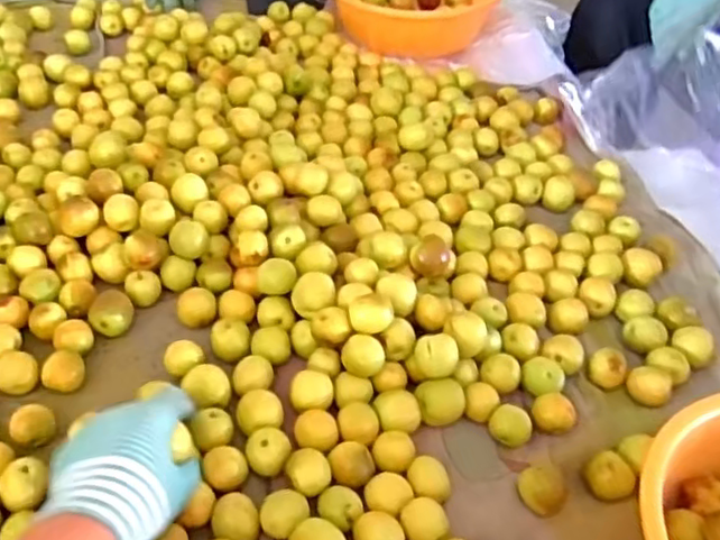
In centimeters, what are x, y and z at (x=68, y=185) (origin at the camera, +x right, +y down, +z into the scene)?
(-30.7, -8.9, 72.6)

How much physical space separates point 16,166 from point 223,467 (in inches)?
18.04

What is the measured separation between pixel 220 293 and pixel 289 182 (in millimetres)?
147

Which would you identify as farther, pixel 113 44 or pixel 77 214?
pixel 113 44

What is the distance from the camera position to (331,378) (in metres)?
0.63

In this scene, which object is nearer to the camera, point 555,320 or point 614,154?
point 555,320

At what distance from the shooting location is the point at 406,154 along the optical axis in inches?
34.43

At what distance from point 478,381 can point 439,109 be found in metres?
0.43

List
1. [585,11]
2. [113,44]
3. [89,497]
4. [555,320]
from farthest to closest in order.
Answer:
[585,11] > [113,44] > [555,320] > [89,497]

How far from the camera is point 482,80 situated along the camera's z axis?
1.03 metres

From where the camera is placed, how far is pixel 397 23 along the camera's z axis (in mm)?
1029

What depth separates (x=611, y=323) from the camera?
74.5 centimetres

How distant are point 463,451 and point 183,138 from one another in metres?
0.47

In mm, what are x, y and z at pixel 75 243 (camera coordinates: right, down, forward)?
(-291, -27, 704)

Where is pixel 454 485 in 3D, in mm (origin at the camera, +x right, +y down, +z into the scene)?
(77, 177, 599)

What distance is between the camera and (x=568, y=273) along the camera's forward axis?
764mm

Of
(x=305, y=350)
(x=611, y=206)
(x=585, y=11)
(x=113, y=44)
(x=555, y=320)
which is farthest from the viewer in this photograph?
(x=585, y=11)

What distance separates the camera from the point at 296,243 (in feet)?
2.29

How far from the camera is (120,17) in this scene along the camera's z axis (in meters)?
1.05

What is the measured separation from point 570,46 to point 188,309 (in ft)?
2.69

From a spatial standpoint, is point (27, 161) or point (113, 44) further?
point (113, 44)

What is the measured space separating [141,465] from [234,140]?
467 mm

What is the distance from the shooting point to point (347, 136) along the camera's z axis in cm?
88.7
